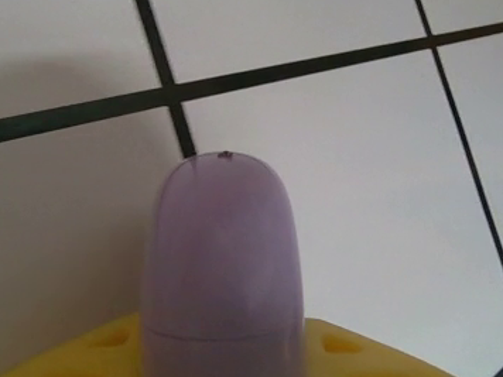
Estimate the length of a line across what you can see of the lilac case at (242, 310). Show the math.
Actual size ≈ 1.9 cm
Opposite edges: (141, 310), (303, 310)
Size in pixels = 303 - 141 = 162 px
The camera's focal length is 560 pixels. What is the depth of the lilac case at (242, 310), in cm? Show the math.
Depth = focal length · actual size / size in pixels = 560 · 1.9 / 162 = 6.6 cm
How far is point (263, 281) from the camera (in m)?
0.062
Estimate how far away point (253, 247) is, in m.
0.063
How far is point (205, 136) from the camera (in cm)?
11.9
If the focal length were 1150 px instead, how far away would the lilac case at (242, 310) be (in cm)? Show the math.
Depth = focal length · actual size / size in pixels = 1150 · 1.9 / 162 = 13.5 cm
